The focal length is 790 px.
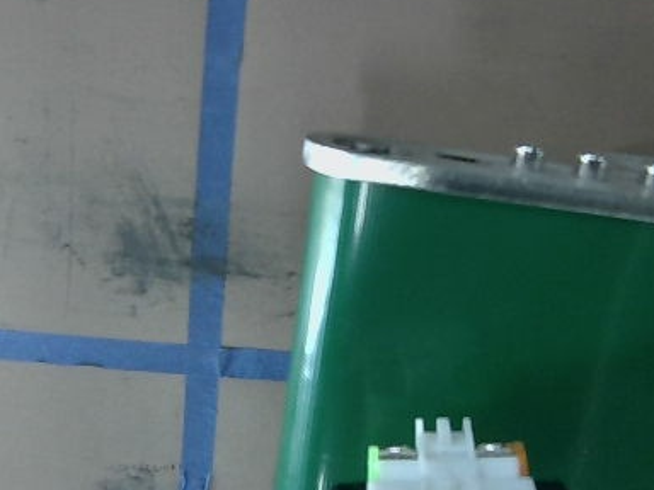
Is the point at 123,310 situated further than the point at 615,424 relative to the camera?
Yes

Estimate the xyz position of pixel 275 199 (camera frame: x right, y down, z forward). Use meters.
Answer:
(-0.015, -0.013, 0.234)

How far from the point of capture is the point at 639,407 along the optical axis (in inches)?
6.67

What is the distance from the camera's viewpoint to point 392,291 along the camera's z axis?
0.541 feet

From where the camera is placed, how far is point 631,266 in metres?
0.16

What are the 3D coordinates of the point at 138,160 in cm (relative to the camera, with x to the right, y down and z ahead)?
(-5.4, -2.4, 23.2)

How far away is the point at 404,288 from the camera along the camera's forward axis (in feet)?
0.54

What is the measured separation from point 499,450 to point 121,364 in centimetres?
13.9

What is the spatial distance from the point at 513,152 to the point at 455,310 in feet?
0.26

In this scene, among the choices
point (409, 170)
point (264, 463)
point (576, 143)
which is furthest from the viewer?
point (264, 463)

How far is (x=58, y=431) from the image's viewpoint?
257mm

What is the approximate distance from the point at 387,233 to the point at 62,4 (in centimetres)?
12.1

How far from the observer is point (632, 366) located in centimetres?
16.7

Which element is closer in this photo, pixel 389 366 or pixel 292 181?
pixel 389 366

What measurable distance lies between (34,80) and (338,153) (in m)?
0.11

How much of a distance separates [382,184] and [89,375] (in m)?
0.14

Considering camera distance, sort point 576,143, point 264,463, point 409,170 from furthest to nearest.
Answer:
point 264,463, point 576,143, point 409,170

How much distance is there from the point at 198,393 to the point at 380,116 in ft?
0.34

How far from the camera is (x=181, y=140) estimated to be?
23.0 centimetres

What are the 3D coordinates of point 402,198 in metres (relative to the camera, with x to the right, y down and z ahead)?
(0.015, -0.009, 0.159)

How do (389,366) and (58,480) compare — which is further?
(58,480)

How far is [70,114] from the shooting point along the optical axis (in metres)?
0.23

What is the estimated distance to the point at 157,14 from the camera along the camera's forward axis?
22.1 cm
